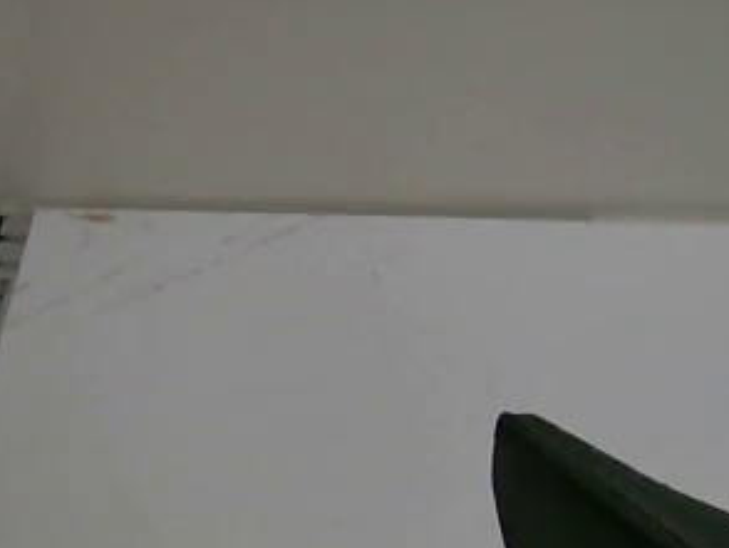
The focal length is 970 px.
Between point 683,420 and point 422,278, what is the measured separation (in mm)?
215

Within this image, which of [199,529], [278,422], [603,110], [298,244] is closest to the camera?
[199,529]

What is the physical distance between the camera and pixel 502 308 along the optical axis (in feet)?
2.516

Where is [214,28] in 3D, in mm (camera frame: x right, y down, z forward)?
(-106, -172, 683)

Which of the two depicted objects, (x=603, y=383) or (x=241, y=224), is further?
(x=241, y=224)

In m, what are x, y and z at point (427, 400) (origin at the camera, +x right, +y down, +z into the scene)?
(0.044, 0.092, 0.709)

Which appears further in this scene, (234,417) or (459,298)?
(459,298)

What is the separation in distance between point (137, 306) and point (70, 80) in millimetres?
179

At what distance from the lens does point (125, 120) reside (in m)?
0.745

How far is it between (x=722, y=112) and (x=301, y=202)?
1.066ft

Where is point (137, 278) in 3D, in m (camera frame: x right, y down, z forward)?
(-0.182, 0.004, 0.766)

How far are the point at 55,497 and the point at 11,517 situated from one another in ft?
0.107

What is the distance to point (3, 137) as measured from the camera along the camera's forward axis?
29.73 inches

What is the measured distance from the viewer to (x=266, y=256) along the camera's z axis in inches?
30.95

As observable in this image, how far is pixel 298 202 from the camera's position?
0.819 meters

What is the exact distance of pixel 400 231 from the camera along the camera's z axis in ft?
2.661

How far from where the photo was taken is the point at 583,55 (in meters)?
0.710

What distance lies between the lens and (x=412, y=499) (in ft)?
2.156

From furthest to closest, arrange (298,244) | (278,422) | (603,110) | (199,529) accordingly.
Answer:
(298,244), (603,110), (278,422), (199,529)

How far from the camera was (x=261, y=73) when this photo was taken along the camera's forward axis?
71.5 centimetres

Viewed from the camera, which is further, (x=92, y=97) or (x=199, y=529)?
(x=92, y=97)

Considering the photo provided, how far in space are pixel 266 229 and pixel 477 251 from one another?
17.2 cm

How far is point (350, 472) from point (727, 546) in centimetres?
58.6
